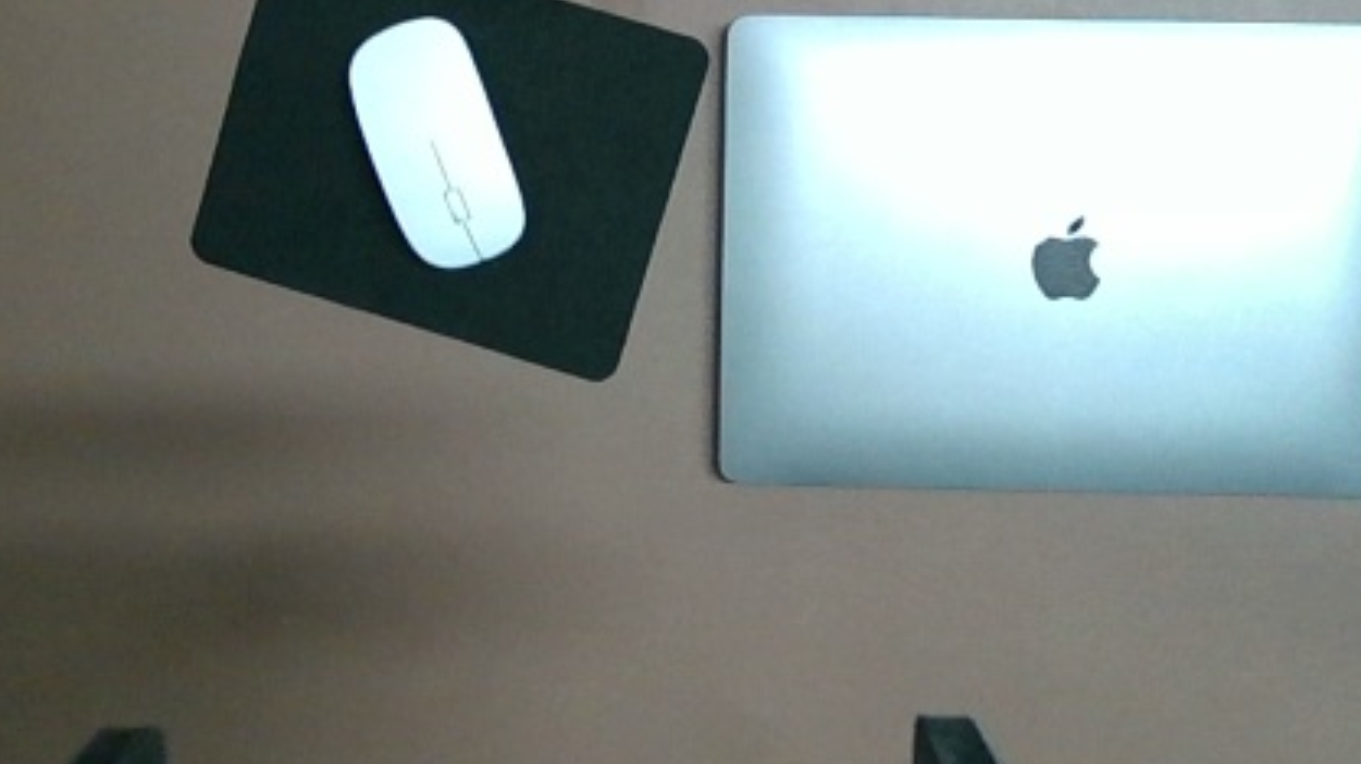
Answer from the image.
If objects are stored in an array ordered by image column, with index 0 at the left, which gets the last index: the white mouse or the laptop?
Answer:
The laptop.
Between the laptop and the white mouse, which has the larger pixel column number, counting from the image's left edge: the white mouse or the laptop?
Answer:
The laptop.
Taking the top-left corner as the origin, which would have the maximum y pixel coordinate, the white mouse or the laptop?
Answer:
The laptop.
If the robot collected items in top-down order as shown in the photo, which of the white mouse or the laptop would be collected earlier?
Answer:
The white mouse.
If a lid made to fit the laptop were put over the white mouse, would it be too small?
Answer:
No.
